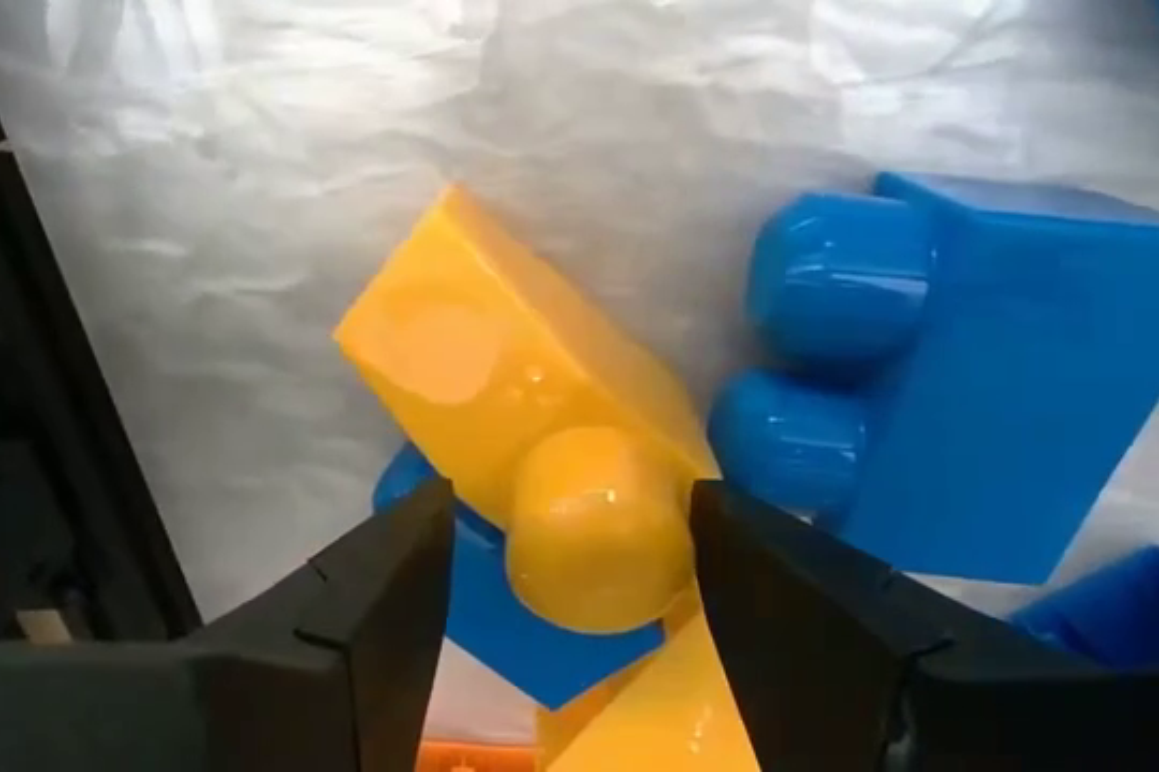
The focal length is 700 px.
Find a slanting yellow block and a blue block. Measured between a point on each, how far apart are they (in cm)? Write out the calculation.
Slanting yellow block: at (535, 404), depth ~ 11.2 cm
Blue block: at (960, 309), depth ~ 10.3 cm
Offset in the image plane ~ 6.5 cm
Depth offset = 11.2 - 10.3 = 0.9 cm
Straight-line distance = sqrt(offset in the image plane**2 + depth offset**2) = sqrt(6.5**2 + 0.9**2) = 6.6 cm
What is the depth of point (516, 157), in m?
0.13
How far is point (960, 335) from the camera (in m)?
0.10
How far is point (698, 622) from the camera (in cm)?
13.3
